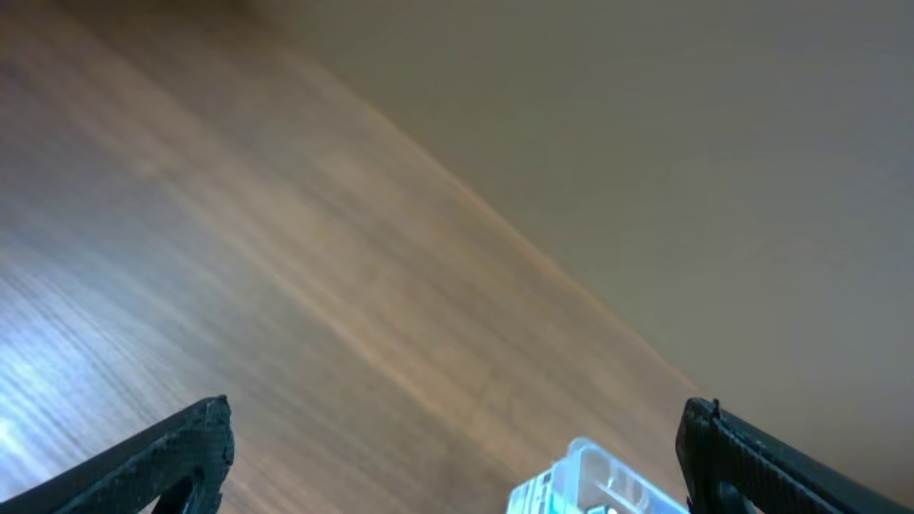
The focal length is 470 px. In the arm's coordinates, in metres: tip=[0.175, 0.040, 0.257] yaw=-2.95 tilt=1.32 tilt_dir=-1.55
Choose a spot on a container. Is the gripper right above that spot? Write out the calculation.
Container: at (594, 493)
Going straight down, the gripper lands: below the image
Offset right in the image ~ 0.333 m
Offset up in the image ~ 0.126 m
Image right, in the arm's axes = (cos(yaw), sin(yaw)) = (cos(-2.95), sin(-2.95)) = (-0.982, -0.190)
Image up, in the arm's axes = (-sin(yaw), cos(yaw)) = (0.190, -0.982)
Move = offset right * image right + offset up * image up = 0.333 * (-0.982, -0.190) + 0.126 * (0.190, -0.982) = (-0.303, -0.187) m
Target = tip + move = (0.175, 0.040) + (-0.303, -0.187) = (-0.128, -0.147) m
Distance to move = sqrt((-0.303)**2 + (-0.187)**2) = 0.356 m
Lined up (within 0.02 m)? 0.356 >= 0.02, so no
